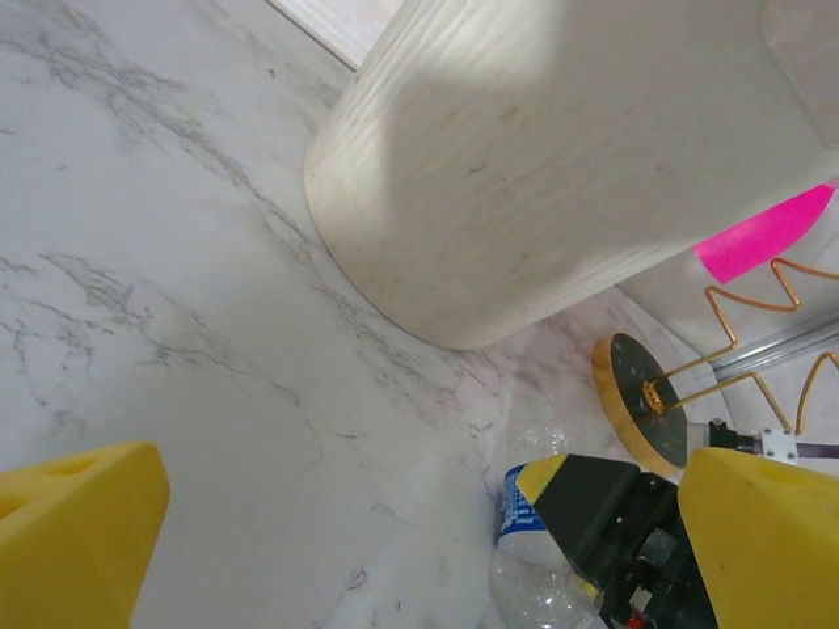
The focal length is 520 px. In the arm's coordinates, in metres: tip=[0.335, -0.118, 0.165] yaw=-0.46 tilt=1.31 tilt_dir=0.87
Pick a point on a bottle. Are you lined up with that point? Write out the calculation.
Bottle: pixel (538, 590)
Going straight down, the gripper lands at: (139, 597)
Offset right in the image ≈ 0.207 m
Offset up in the image ≈ 0.030 m
Image right, in the arm's axes = (cos(yaw), sin(yaw)) = (cos(-0.46), sin(-0.46)) = (0.896, -0.444)
Image up, in the arm's axes = (-sin(yaw), cos(yaw)) = (0.444, 0.896)
Move = offset right × image right + offset up × image up = 0.207 × (0.896, -0.444) + 0.030 × (0.444, 0.896) = (0.199, -0.065) m
New position = tip + move = (0.335, -0.118) + (0.199, -0.065) = (0.534, -0.183) m
Length of the move = √(0.199² + (-0.065)²) = 0.209 m
Lined up (within 0.02 m)? 0.209 ≥ 0.02, so no
